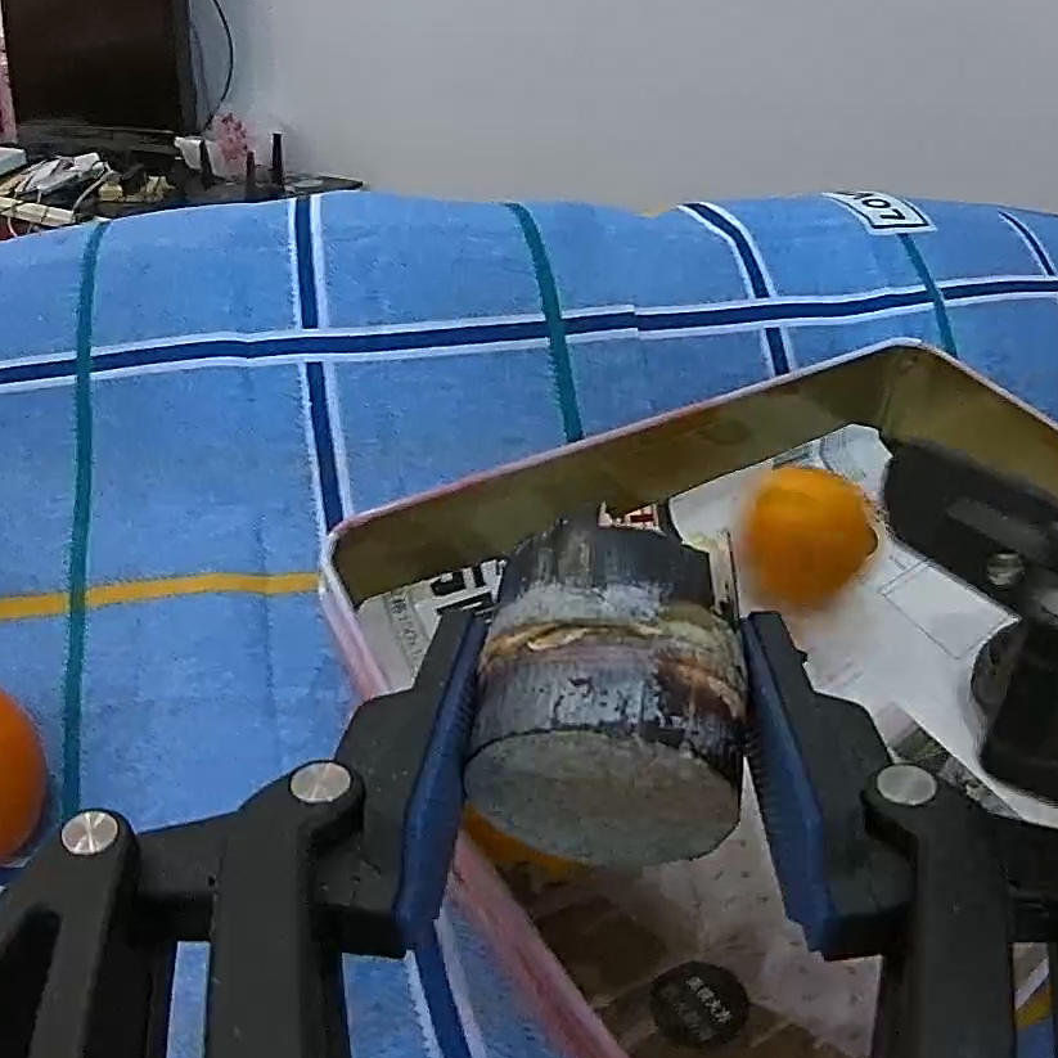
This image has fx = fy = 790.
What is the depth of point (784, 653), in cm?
10.1
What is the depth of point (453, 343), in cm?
24.3
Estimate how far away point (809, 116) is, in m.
1.078
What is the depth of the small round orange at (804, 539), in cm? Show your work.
True size ≈ 3.6 cm
Edge pixels: (745, 502), (860, 574)
Size in the image = √((860 - 745)² + (574 - 502)²) = 136 px
Depth = focal length · true size / size in the image = 790 · 3.6 / 136 = 20.9 cm
